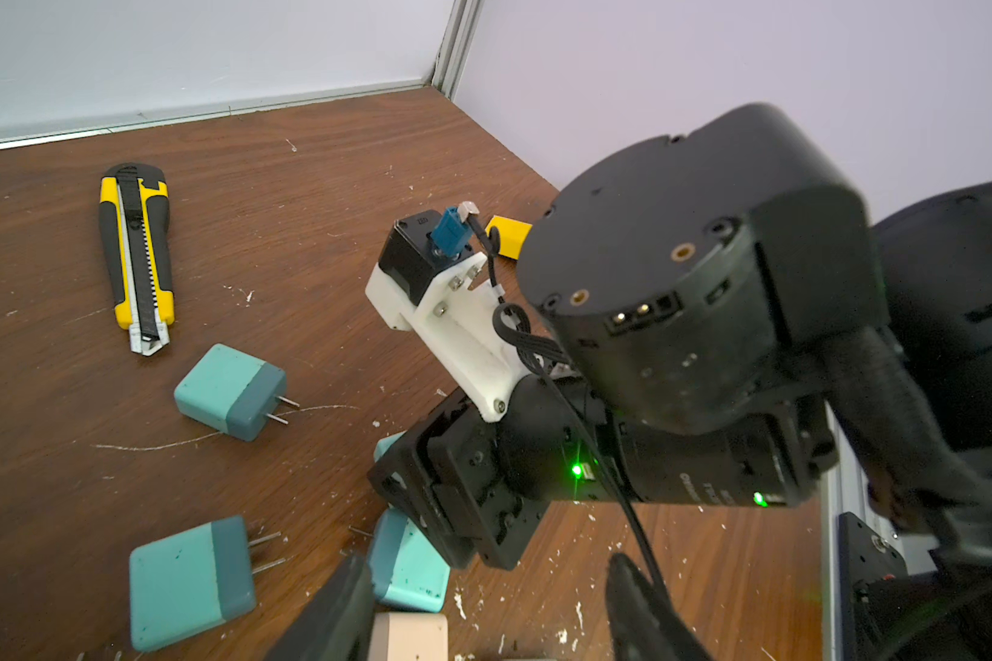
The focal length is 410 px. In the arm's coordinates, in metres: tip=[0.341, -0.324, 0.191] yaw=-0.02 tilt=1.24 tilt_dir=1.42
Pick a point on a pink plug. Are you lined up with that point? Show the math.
Pink plug: at (409, 637)
Spot straight below the gripper: (365, 654)
Gap right in the image ≈ 0.016 m
Gap up in the image ≈ 0.004 m
Image right, in the arm's axes = (cos(yaw), sin(yaw)) = (cos(-0.02), sin(-0.02)) = (1.000, -0.020)
Image up, in the arm's axes = (-sin(yaw), cos(yaw)) = (0.020, 1.000)
Move = gap right × image right + gap up × image up = 0.016 × (1.000, -0.020) + 0.004 × (0.020, 1.000) = (0.016, 0.004) m
Goal = tip + move = (0.341, -0.324) + (0.016, 0.004) = (0.357, -0.320) m
Distance to move = √(0.016² + 0.004²) = 0.016 m
Lined up (within 0.02 m)? 0.016 < 0.02, so yes
